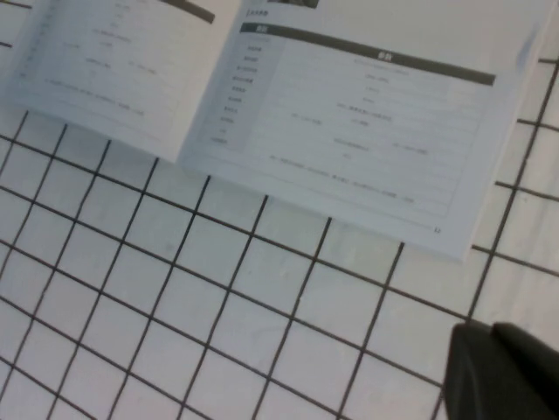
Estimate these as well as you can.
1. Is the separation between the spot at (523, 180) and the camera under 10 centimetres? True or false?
false
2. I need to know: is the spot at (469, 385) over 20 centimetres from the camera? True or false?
false
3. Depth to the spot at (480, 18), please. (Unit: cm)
34.9 centimetres
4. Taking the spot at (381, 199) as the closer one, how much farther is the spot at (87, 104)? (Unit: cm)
7.1 centimetres
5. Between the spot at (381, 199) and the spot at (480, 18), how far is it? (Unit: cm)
13.5 centimetres
